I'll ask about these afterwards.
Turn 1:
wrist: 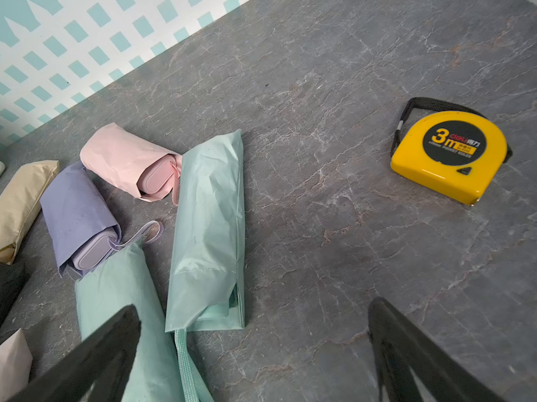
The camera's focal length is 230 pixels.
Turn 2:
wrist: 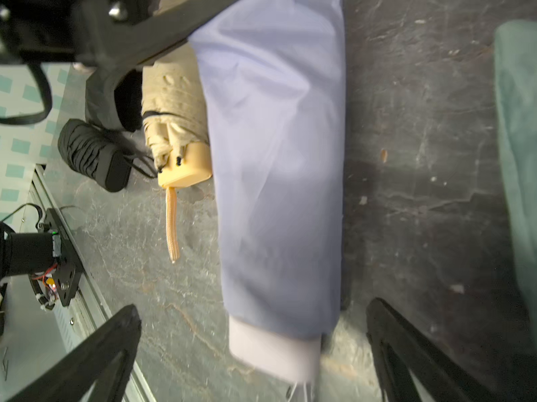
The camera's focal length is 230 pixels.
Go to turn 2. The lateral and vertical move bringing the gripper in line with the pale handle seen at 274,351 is 0.013m right and 0.034m down.
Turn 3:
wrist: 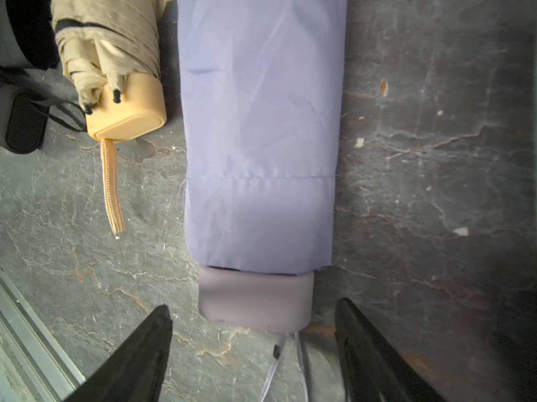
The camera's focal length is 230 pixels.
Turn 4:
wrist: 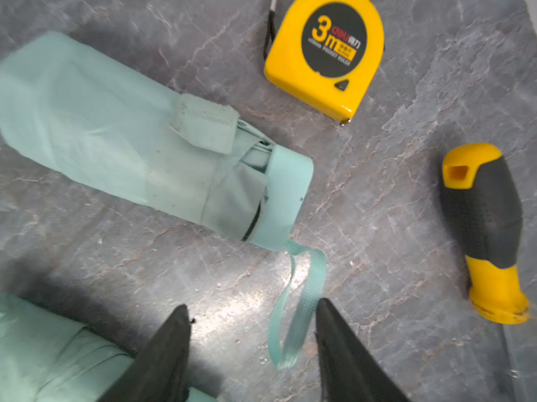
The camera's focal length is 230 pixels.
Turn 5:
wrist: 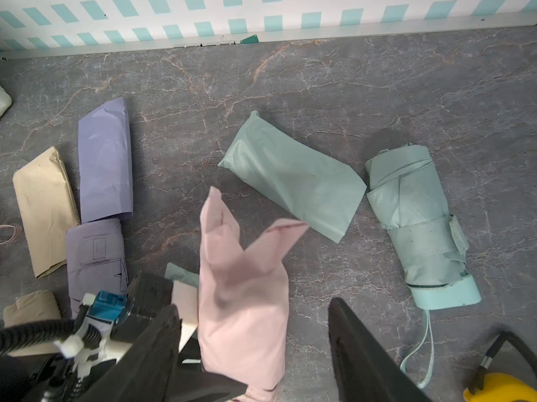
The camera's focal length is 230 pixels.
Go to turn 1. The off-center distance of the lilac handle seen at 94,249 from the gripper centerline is 0.184m left.
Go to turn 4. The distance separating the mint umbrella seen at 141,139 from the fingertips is 0.094m.
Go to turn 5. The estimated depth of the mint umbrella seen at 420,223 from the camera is 0.227m.
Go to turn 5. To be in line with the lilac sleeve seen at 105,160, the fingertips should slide 0.208m left.
